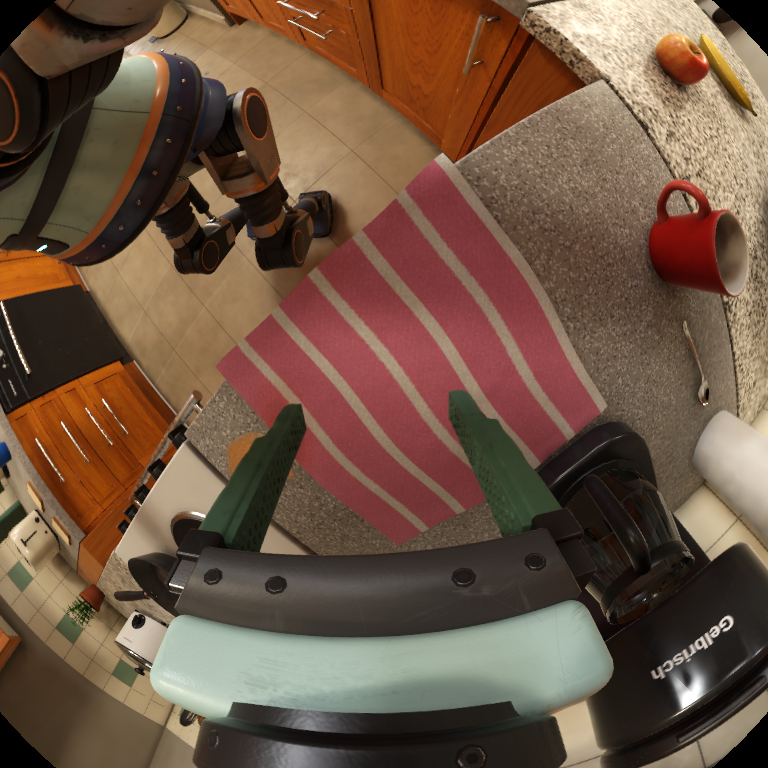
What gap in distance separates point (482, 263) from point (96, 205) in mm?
427

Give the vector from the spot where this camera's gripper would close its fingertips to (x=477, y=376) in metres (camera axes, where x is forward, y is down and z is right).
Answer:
(0.104, -0.022, 0.091)

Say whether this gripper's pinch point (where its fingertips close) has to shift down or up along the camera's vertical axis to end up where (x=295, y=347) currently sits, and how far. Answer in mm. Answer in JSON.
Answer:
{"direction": "up", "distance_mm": 49}

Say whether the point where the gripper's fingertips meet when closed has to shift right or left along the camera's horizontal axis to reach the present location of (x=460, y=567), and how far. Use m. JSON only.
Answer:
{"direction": "right", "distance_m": 0.020}

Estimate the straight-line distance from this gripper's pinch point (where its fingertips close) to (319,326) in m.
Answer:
0.13

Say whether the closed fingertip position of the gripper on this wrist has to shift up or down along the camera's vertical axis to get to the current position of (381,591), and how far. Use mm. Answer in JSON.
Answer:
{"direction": "down", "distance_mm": 24}

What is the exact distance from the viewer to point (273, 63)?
76.4cm

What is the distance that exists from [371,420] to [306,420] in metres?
0.07

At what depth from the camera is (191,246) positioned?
65.0 centimetres

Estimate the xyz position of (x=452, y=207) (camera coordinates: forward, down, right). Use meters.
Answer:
(0.223, -0.149, 0.058)

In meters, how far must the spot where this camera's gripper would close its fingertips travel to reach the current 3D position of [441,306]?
0.13

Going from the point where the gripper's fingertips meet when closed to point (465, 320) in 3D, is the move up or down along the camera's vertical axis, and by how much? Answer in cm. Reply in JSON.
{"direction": "up", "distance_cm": 7.0}

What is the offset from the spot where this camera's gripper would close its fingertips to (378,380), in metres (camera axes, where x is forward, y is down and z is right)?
(0.112, -0.018, -0.001)

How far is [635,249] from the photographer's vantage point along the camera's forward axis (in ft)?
0.70

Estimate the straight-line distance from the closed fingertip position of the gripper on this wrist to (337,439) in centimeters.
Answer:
14.8

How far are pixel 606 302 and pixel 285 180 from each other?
121.5 cm

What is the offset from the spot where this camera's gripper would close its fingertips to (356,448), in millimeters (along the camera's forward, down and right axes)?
(138, 51, -24)

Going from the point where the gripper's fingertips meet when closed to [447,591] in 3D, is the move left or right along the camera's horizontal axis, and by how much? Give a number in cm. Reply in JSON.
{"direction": "right", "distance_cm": 1.6}

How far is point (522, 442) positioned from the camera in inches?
11.48

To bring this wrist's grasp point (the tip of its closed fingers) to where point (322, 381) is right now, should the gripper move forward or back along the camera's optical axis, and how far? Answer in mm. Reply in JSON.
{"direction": "forward", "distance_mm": 116}
